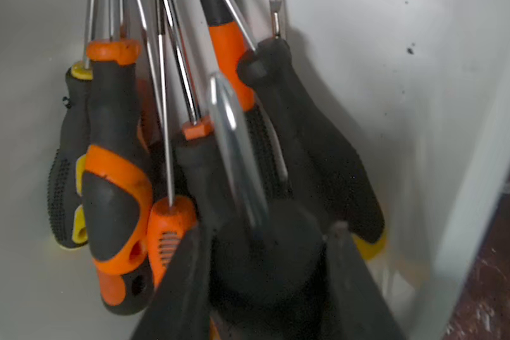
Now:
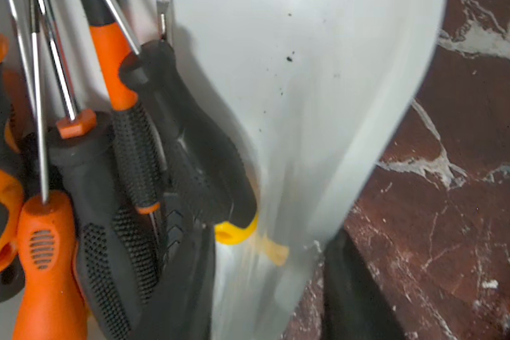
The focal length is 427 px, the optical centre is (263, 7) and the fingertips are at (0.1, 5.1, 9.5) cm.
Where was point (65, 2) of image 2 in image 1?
[188, 10]
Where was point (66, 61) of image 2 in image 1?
[190, 66]
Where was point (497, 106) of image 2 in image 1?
out of view
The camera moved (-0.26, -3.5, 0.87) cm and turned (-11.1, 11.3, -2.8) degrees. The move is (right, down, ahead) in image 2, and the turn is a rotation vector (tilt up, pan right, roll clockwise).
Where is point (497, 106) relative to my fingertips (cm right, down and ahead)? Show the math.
In image 1: out of view, so can't triangulate
Depth: about 22.2 cm
Right of the camera: about 12.2 cm
Down from the camera: about 4.8 cm
From the fingertips = (right, down, depth) - fingertips = (12.2, 4.8, 22.2) - (0.1, 5.1, 9.5) = (12.1, -0.3, 12.7) cm
Between the fingers? no
